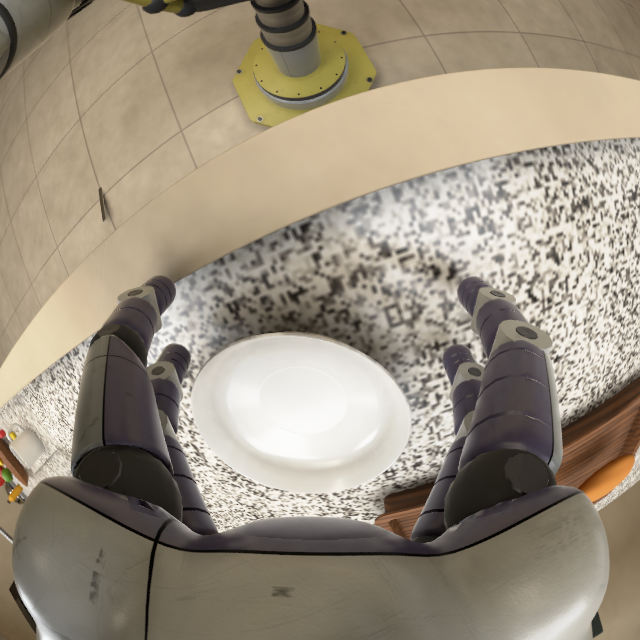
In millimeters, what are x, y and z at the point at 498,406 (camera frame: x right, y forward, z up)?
(52, 68, -25)

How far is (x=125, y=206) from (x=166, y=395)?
1.479m

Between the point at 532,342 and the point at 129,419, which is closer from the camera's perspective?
the point at 129,419

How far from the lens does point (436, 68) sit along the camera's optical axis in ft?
2.590

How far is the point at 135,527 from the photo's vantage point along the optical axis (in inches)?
1.27

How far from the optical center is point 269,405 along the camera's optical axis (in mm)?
275

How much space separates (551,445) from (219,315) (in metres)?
0.252

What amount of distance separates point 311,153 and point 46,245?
7.264ft

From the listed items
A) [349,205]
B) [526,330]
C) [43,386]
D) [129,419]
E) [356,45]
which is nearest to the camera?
[129,419]

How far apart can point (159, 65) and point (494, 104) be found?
1610 millimetres

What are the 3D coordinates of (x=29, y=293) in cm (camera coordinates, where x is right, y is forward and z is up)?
(-238.4, 139.7, 21.7)

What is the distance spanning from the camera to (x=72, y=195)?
1097 millimetres

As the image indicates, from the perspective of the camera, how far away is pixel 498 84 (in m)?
0.123

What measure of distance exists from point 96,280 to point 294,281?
19.7cm

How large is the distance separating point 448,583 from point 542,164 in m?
0.289

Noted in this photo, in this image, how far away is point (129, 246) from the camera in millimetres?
194

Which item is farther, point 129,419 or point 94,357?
point 94,357

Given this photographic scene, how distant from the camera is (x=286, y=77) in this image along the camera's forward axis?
752 mm

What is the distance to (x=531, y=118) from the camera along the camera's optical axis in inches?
5.09

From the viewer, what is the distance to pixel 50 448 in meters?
0.452

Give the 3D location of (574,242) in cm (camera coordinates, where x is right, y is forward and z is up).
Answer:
(25.2, 18.8, 7.7)

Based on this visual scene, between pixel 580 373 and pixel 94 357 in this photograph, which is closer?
pixel 94 357

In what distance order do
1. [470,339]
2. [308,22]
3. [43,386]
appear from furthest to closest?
1. [308,22]
2. [43,386]
3. [470,339]
